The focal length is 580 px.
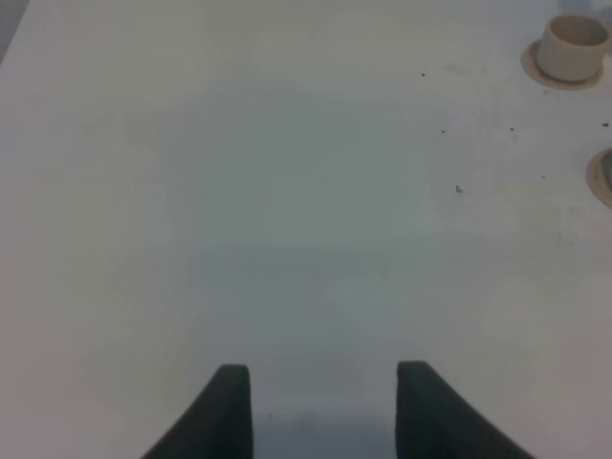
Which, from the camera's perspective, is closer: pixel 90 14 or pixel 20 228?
pixel 20 228

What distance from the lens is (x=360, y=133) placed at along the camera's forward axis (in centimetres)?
42.7

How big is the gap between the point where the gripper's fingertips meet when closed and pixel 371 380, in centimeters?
20.7

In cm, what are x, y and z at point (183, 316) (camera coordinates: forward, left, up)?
(34.5, 7.6, -5.0)

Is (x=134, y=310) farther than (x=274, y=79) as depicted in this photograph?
No

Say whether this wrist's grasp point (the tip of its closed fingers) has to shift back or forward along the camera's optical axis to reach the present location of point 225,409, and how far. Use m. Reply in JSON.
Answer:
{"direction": "back", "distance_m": 0.026}

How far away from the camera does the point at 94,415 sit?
313mm

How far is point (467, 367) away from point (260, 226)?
15.5 cm

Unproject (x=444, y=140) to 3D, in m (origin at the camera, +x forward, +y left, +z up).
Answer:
(0.423, -0.096, 0.068)

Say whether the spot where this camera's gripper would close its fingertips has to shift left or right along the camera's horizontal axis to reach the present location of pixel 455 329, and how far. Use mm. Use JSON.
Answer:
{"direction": "right", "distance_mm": 80}

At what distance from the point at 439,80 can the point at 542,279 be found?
0.602 feet

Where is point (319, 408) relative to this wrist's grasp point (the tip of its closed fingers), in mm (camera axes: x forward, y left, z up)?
(190, -1, -65)

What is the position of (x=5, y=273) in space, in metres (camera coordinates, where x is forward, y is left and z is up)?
(0.363, 0.190, -0.025)

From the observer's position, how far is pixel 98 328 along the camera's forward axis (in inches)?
13.42

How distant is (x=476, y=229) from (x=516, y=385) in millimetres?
105

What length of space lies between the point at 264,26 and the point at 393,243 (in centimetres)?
23.9

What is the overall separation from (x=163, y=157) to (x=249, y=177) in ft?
0.211

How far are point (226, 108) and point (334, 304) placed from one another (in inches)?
7.25

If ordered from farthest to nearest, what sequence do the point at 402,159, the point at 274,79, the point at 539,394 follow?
the point at 274,79 > the point at 402,159 > the point at 539,394

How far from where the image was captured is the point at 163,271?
1.189ft

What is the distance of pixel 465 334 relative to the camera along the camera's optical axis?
0.338 m

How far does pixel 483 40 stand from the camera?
48.5 cm

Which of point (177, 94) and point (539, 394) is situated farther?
point (177, 94)

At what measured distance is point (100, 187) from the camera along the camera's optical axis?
399 mm

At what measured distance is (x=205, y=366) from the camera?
1.074 feet

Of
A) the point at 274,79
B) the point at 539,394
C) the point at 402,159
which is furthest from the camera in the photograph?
the point at 274,79

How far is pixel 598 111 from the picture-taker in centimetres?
43.9
